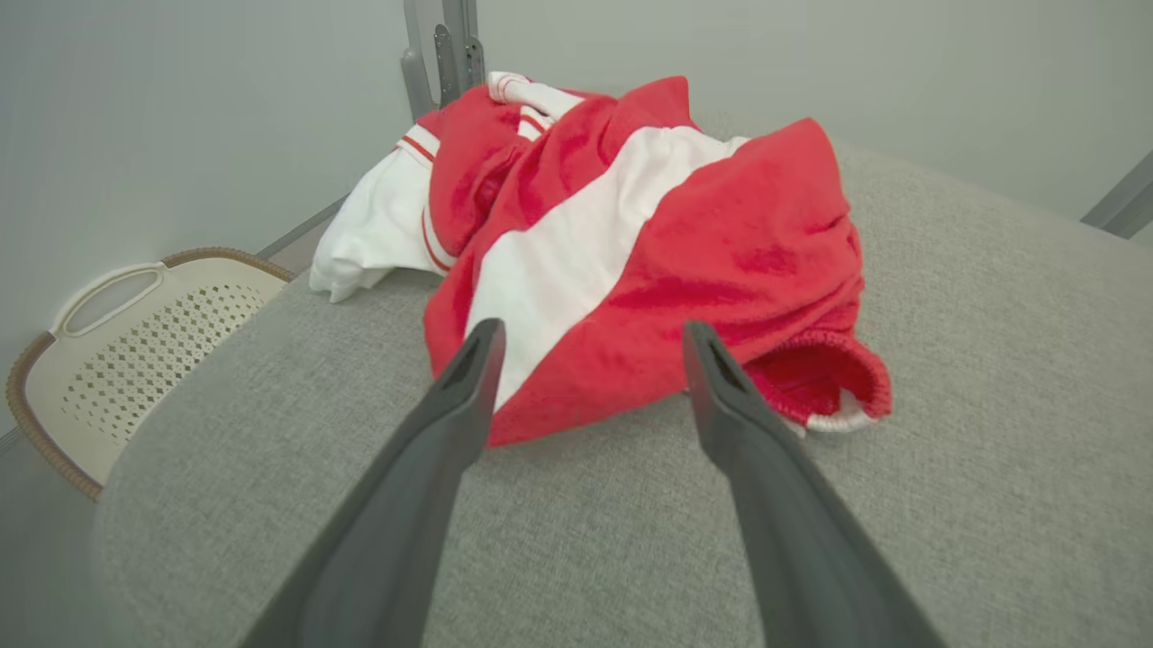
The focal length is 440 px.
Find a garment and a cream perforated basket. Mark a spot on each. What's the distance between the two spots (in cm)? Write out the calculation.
Garment: at (721, 242), depth ≈ 16.9 cm
Cream perforated basket: at (136, 341), depth ≈ 46.9 cm
Gap across the image ≈ 54.9 cm
Depth gap = 46.9 - 16.9 = 30.0 cm
Total distance = √(gap across the image² + depth gap²) = √(54.9² + 30.0²) = 62.6 cm
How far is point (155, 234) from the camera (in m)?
0.47
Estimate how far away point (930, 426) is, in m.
0.18
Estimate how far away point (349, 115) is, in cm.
63.9
